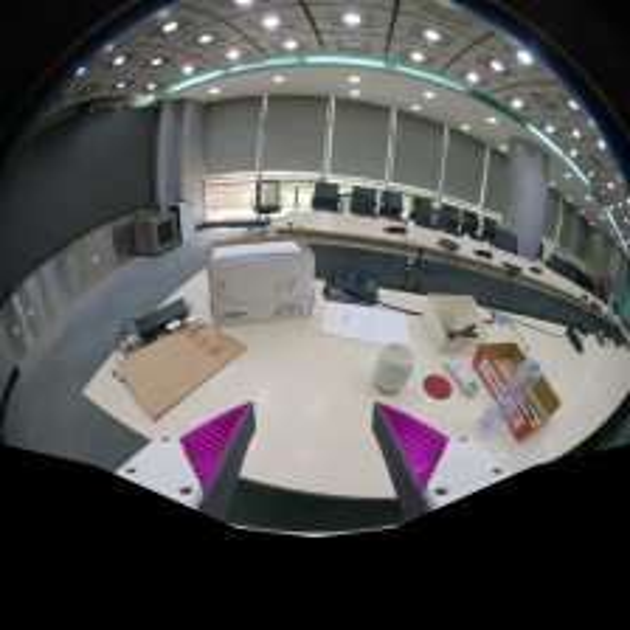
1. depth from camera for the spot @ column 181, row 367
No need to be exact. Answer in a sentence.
It's about 574mm away.
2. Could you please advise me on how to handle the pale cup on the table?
Grip it gently around its sides and keep it upright in case there is something inside.
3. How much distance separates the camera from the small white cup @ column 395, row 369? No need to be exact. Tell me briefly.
525mm or so.
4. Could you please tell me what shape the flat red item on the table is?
Round, like a disc.
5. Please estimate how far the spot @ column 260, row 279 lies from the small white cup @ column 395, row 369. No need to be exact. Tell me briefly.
Somewhere around 438mm.
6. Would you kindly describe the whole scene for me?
This is a wide fisheye view of a large meeting room with long pale tables, dark office chairs and many ceiling lights. Various items are spread over the nearest table, including boxes, papers, cables and a cup. Two gripper fingers with purple ribbed inner parts reach in from the bottom of the view.
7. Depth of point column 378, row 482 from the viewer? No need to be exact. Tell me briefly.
373mm.
